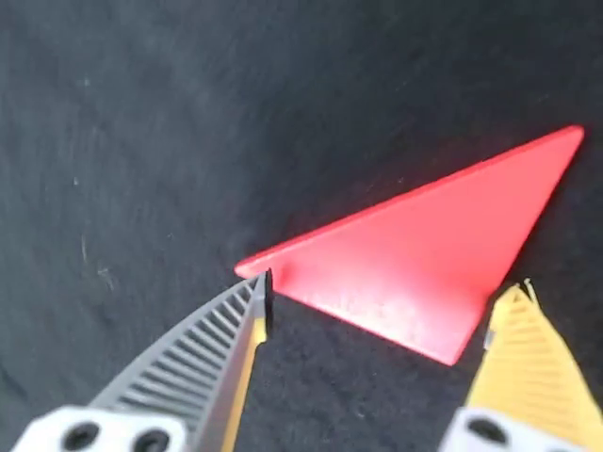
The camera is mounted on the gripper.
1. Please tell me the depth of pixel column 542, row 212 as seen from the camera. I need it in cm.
11.7
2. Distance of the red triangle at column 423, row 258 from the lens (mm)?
123
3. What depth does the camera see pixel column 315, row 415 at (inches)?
6.0
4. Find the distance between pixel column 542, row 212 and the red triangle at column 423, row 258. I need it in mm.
33
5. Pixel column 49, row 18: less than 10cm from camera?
no
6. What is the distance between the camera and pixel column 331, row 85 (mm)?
123
